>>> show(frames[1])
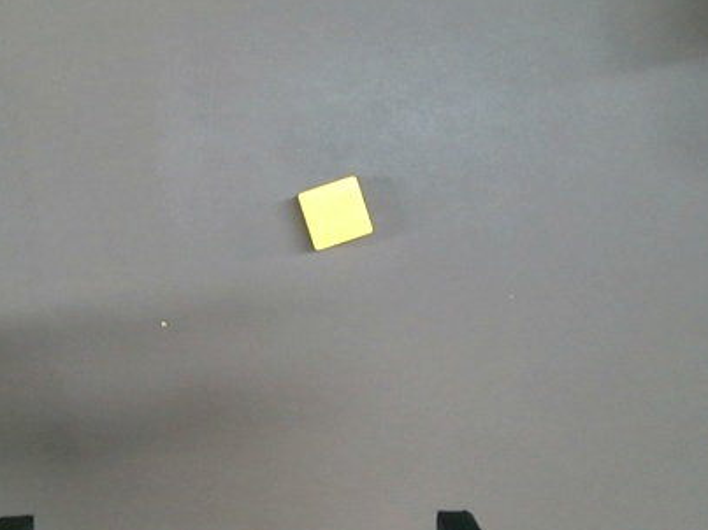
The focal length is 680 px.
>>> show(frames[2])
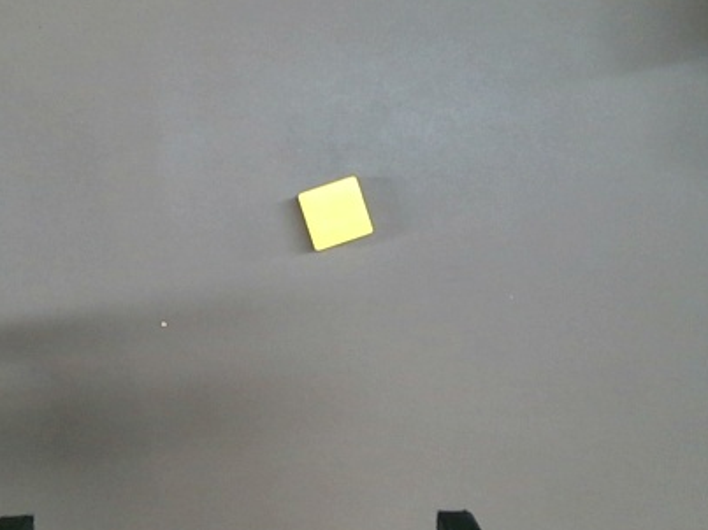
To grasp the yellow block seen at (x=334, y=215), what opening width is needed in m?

Approx. 0.052 meters

